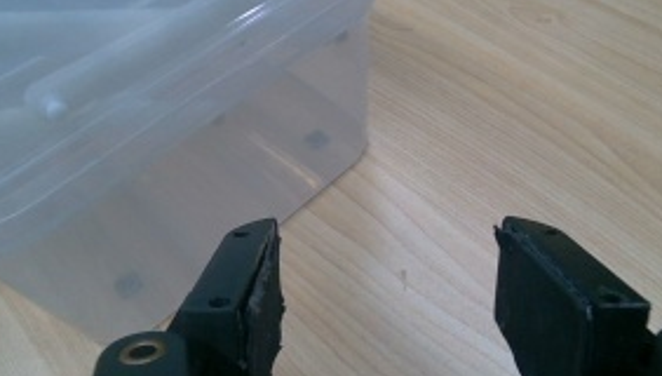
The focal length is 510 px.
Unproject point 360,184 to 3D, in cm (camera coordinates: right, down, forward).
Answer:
(1.5, -0.1, 26.1)

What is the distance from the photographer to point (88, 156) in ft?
0.48

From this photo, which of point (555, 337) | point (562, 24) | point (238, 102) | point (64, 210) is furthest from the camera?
point (562, 24)

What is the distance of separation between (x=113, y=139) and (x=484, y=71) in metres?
0.22

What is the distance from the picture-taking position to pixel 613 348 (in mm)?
67

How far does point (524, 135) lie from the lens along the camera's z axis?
0.892ft

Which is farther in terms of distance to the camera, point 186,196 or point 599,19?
point 599,19

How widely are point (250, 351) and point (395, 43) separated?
28.1 cm

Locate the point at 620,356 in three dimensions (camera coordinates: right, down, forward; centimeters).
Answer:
(4.0, 2.3, 6.8)

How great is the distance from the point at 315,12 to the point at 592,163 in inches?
6.53

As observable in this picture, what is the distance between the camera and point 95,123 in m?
0.14

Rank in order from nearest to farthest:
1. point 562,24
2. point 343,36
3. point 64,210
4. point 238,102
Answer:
1. point 64,210
2. point 238,102
3. point 343,36
4. point 562,24

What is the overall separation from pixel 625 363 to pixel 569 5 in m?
0.32

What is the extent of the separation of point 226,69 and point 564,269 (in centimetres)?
12.2

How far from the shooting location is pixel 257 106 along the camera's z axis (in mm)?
186

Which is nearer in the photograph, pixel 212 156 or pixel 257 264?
pixel 257 264

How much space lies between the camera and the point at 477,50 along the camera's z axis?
0.31 metres

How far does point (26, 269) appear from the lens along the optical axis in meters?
0.16

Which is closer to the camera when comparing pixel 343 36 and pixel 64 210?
pixel 64 210

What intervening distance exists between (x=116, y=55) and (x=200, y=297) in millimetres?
92

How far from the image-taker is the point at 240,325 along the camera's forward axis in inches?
2.79

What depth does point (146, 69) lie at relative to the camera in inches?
5.79

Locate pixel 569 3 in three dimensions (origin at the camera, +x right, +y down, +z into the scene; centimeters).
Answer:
(15.6, -12.0, 33.5)
